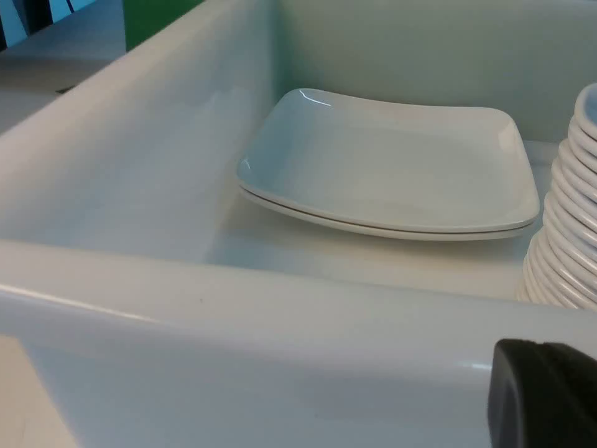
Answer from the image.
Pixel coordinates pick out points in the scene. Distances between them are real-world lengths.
If I drew a straight line from the spot at (x=141, y=47) to the spot at (x=413, y=154), how long would it be? Tell me briefly. Answer: About 257 mm, straight-line.
What distance separates the spot at (x=211, y=167) from the camera? Tell me briefly. Answer: Roughly 398 mm.
How much more remote from the camera is the spot at (x=413, y=154) than the spot at (x=278, y=193)? Tell me briefly. Answer: My estimate is 74 mm.
Estimate the distance from the camera to the spot at (x=141, y=47). Tell me briefly. Answer: About 333 mm.
The spot at (x=569, y=167) is how far from the camera? Tell me briefly. Answer: It's roughly 258 mm from the lens.
Depth reading at the spot at (x=346, y=186)? Tell me briefly. Answer: Around 445 mm.
What is the direct line distance between the spot at (x=173, y=61) and the spot at (x=346, y=186)? Tell me briefly. Answer: Approximately 170 mm.
Depth estimate for the spot at (x=173, y=61), please. Tell me briefly. Answer: Around 334 mm.
